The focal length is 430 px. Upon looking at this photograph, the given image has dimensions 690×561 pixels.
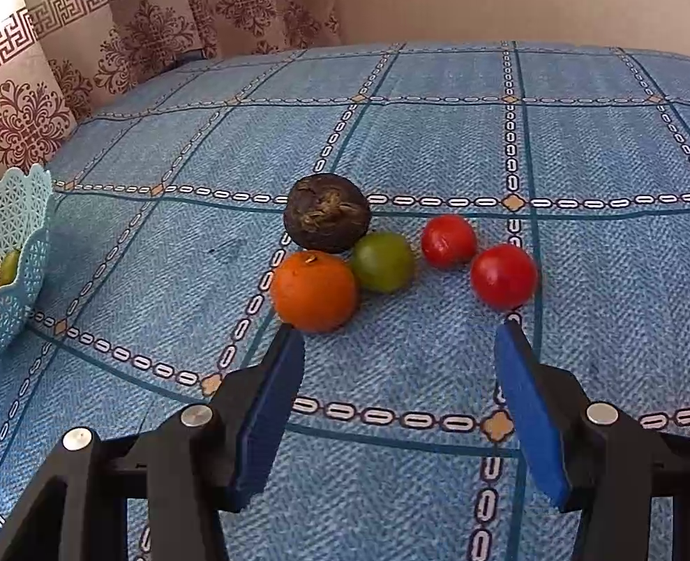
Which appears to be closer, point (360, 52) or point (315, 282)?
point (315, 282)

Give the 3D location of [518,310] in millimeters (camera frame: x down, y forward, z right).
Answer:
(15, 183, 77)

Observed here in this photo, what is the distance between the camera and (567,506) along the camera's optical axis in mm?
63

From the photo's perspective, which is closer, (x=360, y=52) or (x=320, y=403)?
(x=320, y=403)

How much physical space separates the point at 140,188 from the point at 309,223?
7.66 inches

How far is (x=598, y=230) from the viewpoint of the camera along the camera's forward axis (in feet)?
0.648

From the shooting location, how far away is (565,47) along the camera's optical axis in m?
0.361

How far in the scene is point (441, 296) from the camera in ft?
0.650

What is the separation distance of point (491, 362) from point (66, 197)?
1.212ft

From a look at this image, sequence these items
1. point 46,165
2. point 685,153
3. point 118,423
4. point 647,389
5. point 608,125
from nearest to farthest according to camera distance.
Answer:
point 647,389 < point 118,423 < point 685,153 < point 608,125 < point 46,165

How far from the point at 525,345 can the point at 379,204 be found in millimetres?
161

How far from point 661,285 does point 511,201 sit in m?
0.097

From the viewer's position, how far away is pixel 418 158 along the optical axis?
0.871 ft

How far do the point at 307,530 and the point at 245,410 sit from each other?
0.286ft

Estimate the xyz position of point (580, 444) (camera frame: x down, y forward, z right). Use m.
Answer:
(0.034, 0.070, 0.044)

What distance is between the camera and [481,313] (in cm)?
18.6

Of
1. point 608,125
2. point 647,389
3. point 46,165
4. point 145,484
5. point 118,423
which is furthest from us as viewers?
point 46,165

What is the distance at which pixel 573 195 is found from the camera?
0.711ft

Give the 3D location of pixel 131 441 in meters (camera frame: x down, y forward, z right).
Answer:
(0.036, 0.080, -0.046)

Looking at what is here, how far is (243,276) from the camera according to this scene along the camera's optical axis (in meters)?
0.234

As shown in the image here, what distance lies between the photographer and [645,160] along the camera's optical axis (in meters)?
0.214

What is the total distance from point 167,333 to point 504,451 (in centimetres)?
17.1

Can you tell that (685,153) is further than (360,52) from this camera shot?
No
